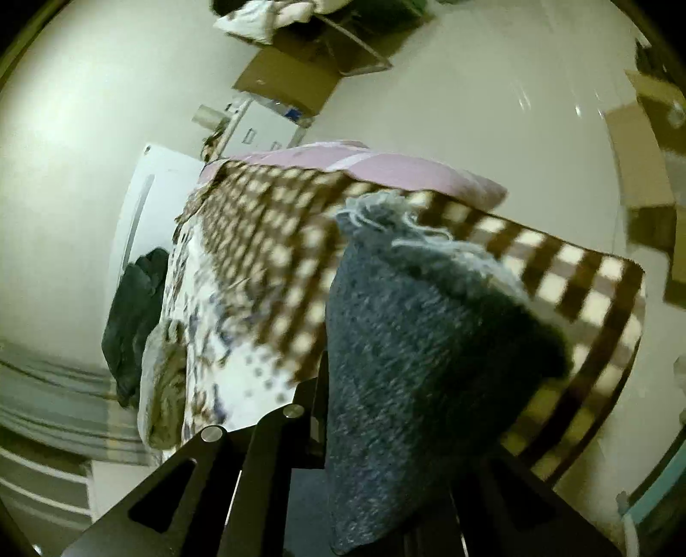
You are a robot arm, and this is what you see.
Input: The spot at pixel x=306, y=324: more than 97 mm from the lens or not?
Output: yes
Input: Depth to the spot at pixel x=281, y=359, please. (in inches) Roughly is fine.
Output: about 10 in
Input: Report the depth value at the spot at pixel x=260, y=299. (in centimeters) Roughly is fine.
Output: about 29 cm
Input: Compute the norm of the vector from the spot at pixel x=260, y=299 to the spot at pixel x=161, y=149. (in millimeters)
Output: about 1630 mm
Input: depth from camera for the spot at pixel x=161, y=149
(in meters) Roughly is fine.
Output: about 1.20 m
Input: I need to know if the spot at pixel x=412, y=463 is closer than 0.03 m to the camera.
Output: no
